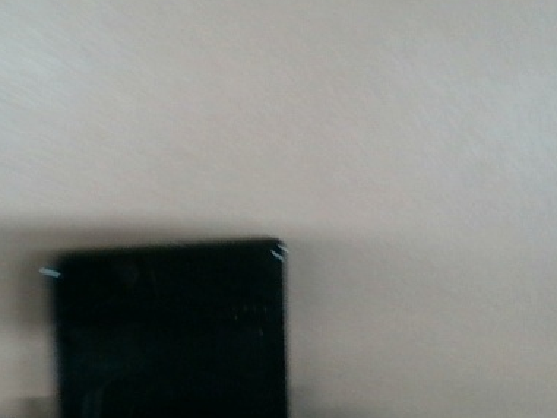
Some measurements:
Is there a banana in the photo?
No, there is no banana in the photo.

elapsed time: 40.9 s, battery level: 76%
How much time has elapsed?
The elapsed time is 40.9 s.

The spot at pixel (x=192, y=212) is how far from the camera, in cm? Just the number.
17.9

Which lies at a shorter distance from the camera: the spot at pixel (x=491, y=221) or the point at pixel (x=173, y=398)?
point at pixel (x=173, y=398)

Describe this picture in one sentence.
A blurry view shows a dark, flat-looking rectangular object with rounded corners at the lower left, against a plain pale beige-grey surface.

The point at pixel (x=173, y=398) and the spot at pixel (x=56, y=148): distance, in cm? Just the number.
8.2

